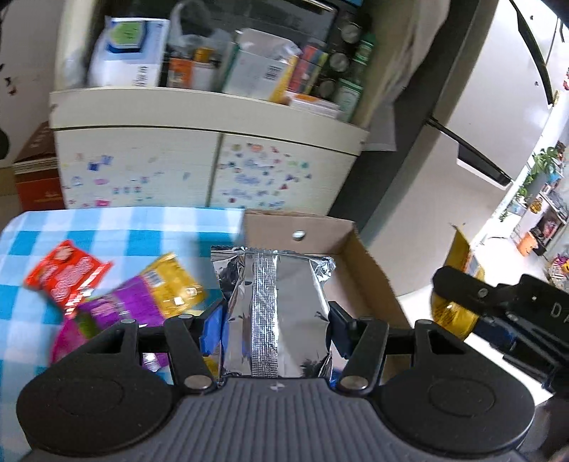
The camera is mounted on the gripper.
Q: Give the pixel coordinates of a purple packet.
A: (106, 316)
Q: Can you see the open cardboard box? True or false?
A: true
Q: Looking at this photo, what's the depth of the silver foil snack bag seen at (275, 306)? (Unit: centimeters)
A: 11.5 cm
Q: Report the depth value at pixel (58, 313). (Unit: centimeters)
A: 23.3 cm
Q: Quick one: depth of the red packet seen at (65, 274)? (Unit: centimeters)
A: 24.3 cm
